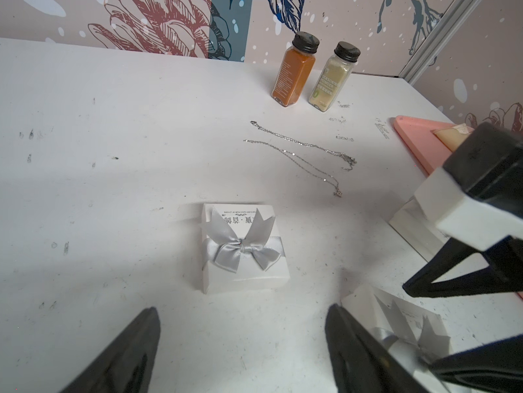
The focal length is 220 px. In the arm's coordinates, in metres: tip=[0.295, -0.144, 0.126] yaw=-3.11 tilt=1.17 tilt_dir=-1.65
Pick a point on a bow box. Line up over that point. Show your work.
Bow box: pixel (242, 242)
Where the gripper would land: (208, 350)
Offset right in the picture ≈ 0.018 m
Offset up in the picture ≈ 0.073 m
Picture right, in the arm's axes = (cos(yaw), sin(yaw)) = (cos(-3.11), sin(-3.11)) = (-1.000, -0.032)
Picture up, in the arm's axes = (-sin(yaw), cos(yaw)) = (0.032, -1.000)
Move = offset right × picture right + offset up × picture up = 0.018 × (-1.000, -0.032) + 0.073 × (0.032, -1.000) = (-0.016, -0.074) m
New position = tip + move = (0.295, -0.144) + (-0.016, -0.074) = (0.279, -0.218) m
Distance to move = √((-0.016)² + (-0.074)²) = 0.076 m
Lined up before the move (within 0.02 m)? 0.076 ≥ 0.02, so no
